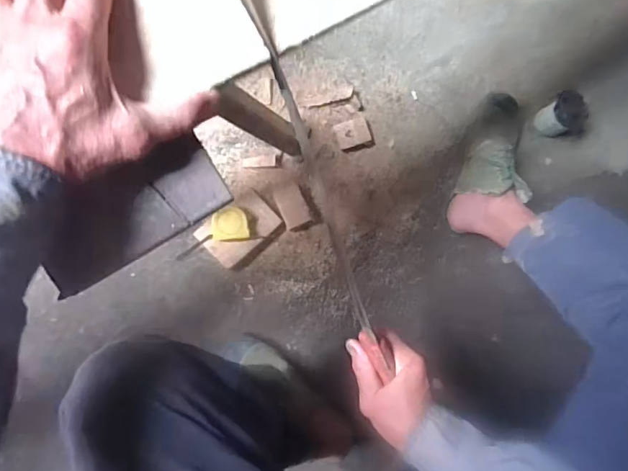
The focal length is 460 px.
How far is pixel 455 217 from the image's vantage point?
0.759 metres

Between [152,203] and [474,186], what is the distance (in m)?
0.552

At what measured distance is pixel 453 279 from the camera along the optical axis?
2.629 ft

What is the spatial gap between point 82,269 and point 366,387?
273 millimetres

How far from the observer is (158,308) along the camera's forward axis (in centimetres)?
79.7

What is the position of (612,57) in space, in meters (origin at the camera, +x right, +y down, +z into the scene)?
(0.565, -0.336, 0.805)

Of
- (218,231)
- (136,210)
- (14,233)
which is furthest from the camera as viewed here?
(218,231)

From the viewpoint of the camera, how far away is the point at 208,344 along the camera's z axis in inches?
30.70

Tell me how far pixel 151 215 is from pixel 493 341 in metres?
0.653

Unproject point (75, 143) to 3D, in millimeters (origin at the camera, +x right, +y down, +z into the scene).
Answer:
(-134, -52, 281)

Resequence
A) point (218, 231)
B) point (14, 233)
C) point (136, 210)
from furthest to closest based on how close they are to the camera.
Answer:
point (218, 231) > point (136, 210) > point (14, 233)

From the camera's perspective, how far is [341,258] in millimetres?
803

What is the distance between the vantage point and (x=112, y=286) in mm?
802

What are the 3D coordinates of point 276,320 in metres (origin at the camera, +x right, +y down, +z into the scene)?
(-0.061, 0.146, 0.793)

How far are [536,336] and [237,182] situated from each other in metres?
0.583

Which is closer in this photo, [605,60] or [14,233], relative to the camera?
[14,233]

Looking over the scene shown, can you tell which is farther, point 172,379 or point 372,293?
point 372,293

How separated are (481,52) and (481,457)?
2.325 ft

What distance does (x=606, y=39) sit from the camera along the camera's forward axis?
2.618 ft

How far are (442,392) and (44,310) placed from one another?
670mm

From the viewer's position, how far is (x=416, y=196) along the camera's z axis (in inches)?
32.18

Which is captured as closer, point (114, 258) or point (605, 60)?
point (114, 258)

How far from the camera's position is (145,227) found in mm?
336
